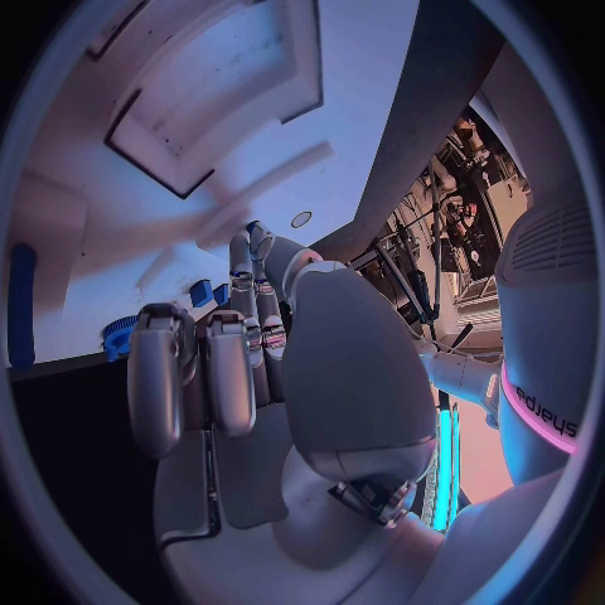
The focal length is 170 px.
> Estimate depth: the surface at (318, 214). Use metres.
Its depth is about 0.175 m.
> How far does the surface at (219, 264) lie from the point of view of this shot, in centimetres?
Estimated at 15.5 cm.
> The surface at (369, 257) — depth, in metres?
1.304 m, roughly.
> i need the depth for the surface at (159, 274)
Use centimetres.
Maybe 11.3 cm.
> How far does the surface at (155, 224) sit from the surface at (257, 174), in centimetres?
About 6.8 cm apart.
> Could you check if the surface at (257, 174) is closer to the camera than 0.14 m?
yes
